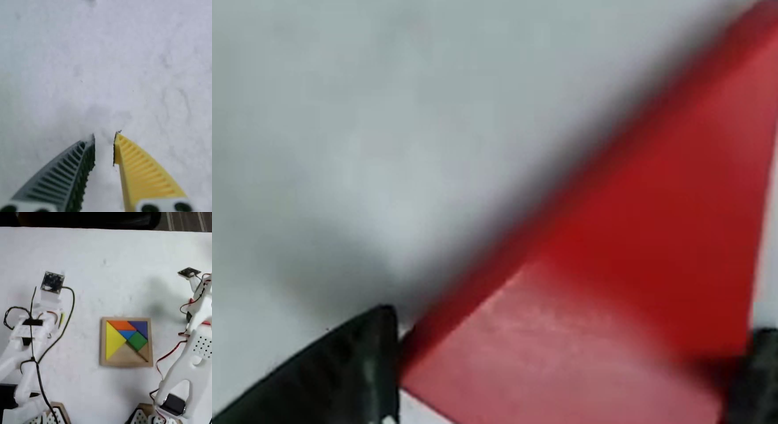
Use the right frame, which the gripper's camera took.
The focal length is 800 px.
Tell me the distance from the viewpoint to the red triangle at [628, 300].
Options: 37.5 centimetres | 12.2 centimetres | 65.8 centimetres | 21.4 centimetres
12.2 centimetres
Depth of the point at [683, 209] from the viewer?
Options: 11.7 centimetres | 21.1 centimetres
11.7 centimetres
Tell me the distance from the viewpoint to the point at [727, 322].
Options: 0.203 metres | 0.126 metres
0.126 metres
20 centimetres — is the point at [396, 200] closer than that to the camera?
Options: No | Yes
Yes
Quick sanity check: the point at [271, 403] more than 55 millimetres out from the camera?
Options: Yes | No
Yes
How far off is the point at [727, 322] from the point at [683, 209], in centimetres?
2.1 centimetres
